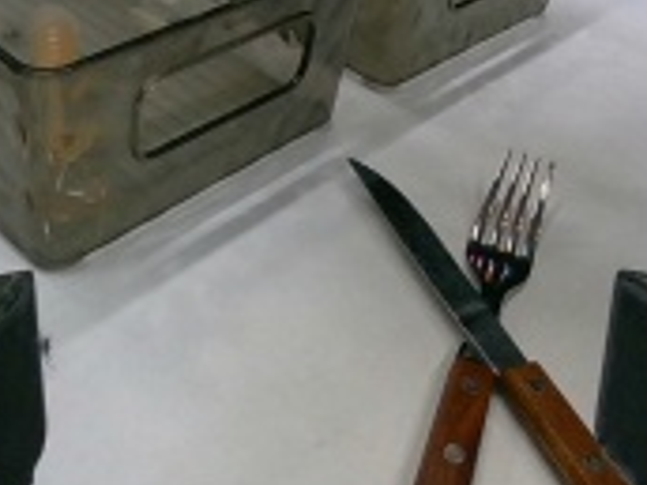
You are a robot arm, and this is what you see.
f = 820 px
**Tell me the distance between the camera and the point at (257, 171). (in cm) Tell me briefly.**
Depth: 31.9 cm.

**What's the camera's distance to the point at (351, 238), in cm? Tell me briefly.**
It's about 30.1 cm away.

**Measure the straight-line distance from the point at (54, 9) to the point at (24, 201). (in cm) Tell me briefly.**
~16.9 cm

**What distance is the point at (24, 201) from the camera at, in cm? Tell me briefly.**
I'd say 24.4 cm.

